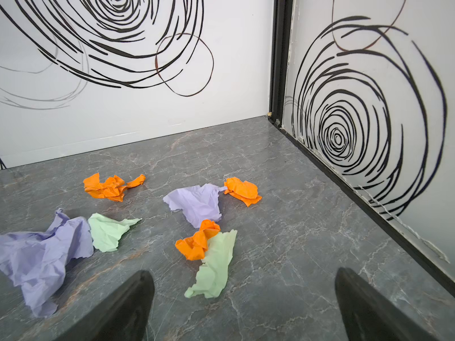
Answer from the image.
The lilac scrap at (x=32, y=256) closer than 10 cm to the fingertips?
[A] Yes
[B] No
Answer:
B
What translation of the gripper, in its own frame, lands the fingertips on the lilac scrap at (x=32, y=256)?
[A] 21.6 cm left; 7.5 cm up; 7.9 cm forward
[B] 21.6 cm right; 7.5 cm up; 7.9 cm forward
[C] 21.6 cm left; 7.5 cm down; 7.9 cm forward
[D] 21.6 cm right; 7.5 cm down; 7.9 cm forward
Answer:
C
